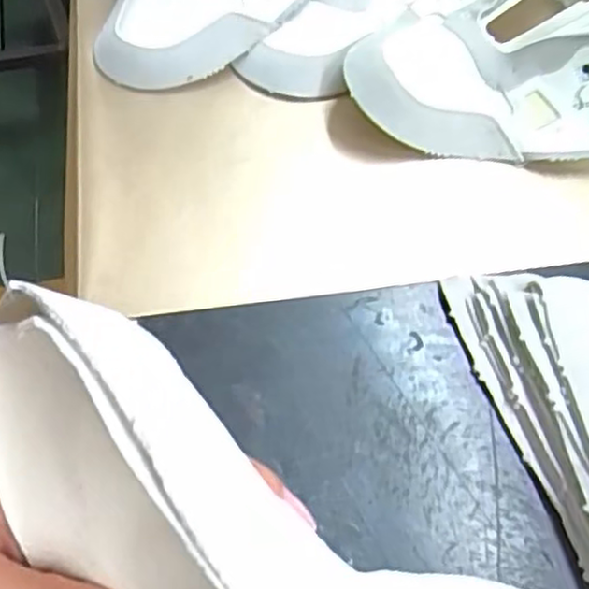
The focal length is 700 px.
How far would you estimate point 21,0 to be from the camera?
57.62 inches

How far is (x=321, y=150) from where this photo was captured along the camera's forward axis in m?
0.460

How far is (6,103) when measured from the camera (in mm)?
1349

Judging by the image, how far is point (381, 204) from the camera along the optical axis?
467 millimetres

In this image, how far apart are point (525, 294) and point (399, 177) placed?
0.144 m

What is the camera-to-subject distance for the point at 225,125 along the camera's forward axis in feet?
1.501

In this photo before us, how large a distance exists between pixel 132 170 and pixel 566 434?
0.294 metres

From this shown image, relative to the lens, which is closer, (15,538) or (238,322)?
(15,538)

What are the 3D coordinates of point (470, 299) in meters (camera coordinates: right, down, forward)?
(0.089, 0.002, 0.368)

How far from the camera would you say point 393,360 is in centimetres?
36.0

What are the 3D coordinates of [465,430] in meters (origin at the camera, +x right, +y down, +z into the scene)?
(0.079, 0.062, 0.345)

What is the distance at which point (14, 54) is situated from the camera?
1.298 metres

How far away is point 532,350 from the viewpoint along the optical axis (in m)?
0.339

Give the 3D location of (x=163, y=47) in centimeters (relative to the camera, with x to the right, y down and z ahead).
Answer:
(-9.0, -17.0, 46.5)

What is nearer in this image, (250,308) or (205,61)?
(250,308)

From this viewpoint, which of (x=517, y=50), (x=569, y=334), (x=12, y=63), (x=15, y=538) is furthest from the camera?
(x=12, y=63)

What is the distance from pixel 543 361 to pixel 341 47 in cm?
26.8

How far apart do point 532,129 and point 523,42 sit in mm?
55

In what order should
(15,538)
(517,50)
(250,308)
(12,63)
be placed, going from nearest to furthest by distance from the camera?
(15,538) < (250,308) < (517,50) < (12,63)

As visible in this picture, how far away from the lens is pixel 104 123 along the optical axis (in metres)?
0.460

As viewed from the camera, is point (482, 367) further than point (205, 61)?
No

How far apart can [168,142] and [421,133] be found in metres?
0.164

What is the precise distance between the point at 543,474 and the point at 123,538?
0.675 feet
